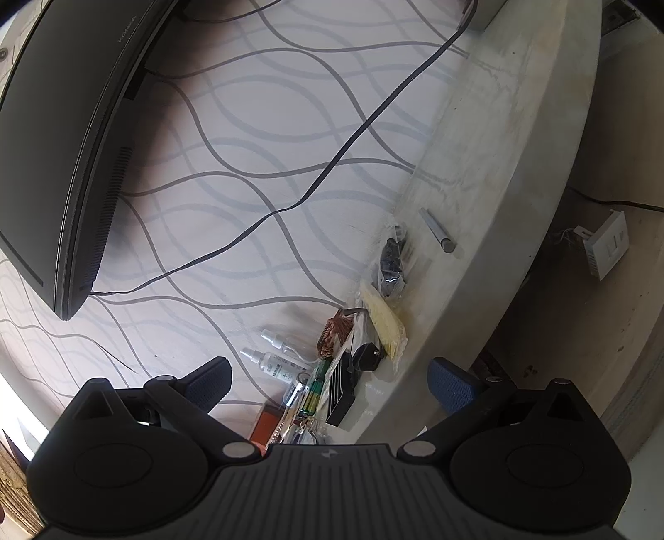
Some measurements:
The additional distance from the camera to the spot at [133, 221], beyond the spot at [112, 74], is twenty-three centimetres.
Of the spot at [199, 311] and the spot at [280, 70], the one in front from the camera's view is the spot at [280, 70].
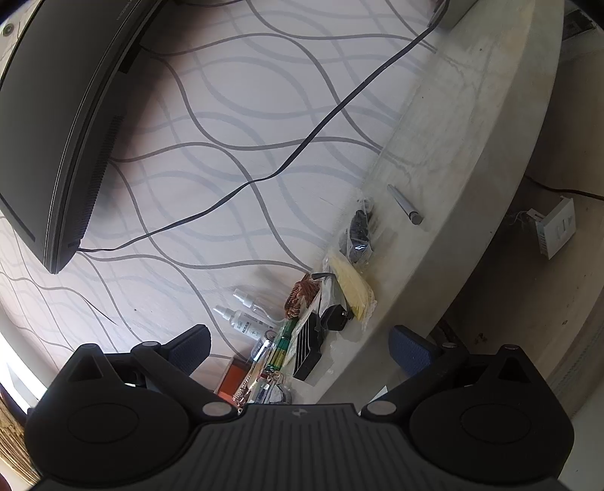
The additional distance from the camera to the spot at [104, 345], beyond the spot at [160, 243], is eleven centimetres.
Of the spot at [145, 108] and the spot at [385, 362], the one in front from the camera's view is the spot at [385, 362].
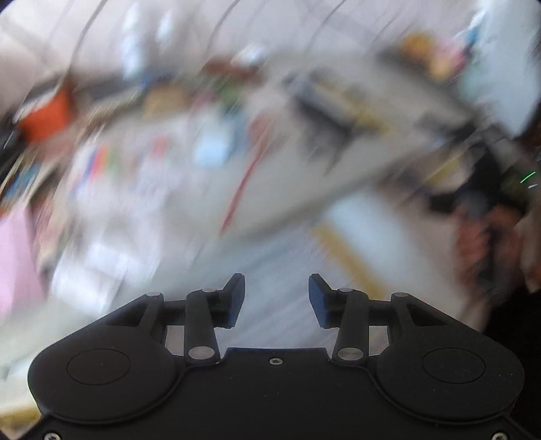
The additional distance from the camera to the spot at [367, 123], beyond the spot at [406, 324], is twenty-seven centimetres.
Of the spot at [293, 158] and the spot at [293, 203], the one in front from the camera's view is the spot at [293, 203].
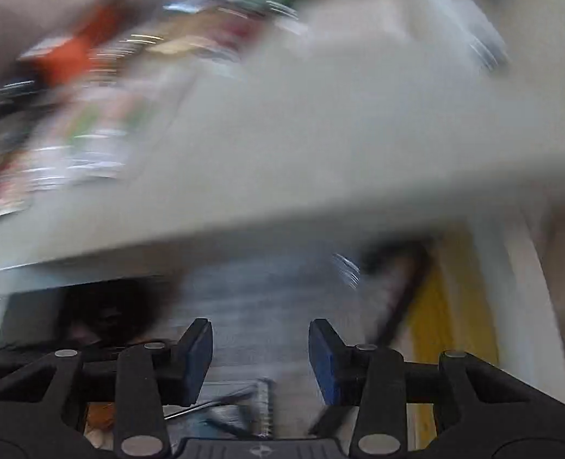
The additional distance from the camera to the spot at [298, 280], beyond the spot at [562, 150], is fifteen centimetres.
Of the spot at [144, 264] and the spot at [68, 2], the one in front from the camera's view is the spot at [144, 264].
